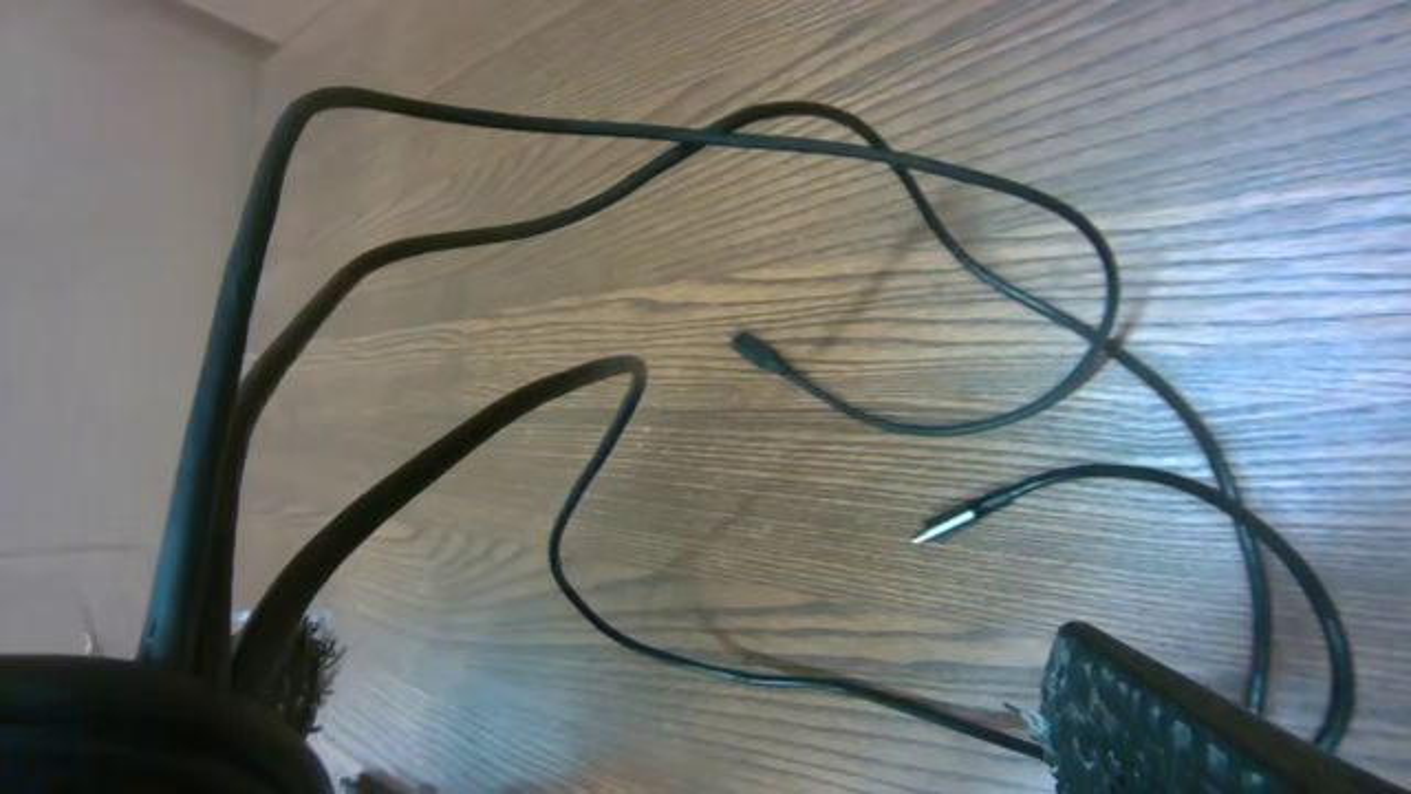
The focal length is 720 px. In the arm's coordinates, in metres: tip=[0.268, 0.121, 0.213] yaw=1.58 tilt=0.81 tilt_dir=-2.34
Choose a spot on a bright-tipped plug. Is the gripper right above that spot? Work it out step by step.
Bright-tipped plug: at (942, 526)
Where the gripper would land: (1055, 533)
Gap right in the picture ≈ -0.044 m
Gap up in the picture ≈ 0.000 m
Picture right, in the arm's axes = (cos(yaw), sin(yaw)) = (cos(1.58), sin(1.58)) = (-0.009, 1.000)
Picture up, in the arm's axes = (-sin(yaw), cos(yaw)) = (-1.000, -0.009)
Move = gap right · picture right + gap up · picture up = -0.044 · (-0.009, 1.000) + 0.000 · (-1.000, -0.009) = (0.000, -0.044) m
Goal = tip + move = (0.268, 0.121) + (0.000, -0.044) = (0.268, 0.077) m
Length of the move = √(0.000² + (-0.044)²) = 0.044 m
Lined up (within 0.02 m)? 0.044 ≥ 0.02, so no
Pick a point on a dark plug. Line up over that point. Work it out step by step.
Dark plug: at (750, 347)
Where the gripper would land: (1055, 533)
Gap right in the picture ≈ -0.144 m
Gap up in the picture ≈ 0.087 m
Picture right, in the arm's axes = (cos(yaw), sin(yaw)) = (cos(1.58), sin(1.58)) = (-0.009, 1.000)
Picture up, in the arm's axes = (-sin(yaw), cos(yaw)) = (-1.000, -0.009)
Move = gap right · picture right + gap up · picture up = -0.144 · (-0.009, 1.000) + 0.087 · (-1.000, -0.009) = (-0.086, -0.145) m
Goal = tip + move = (0.268, 0.121) + (-0.086, -0.145) = (0.182, -0.024) m
Length of the move = √((-0.086)² + (-0.145)²) = 0.169 m
Lined up before moving (within 0.02 m)? 0.169 ≥ 0.02, so no
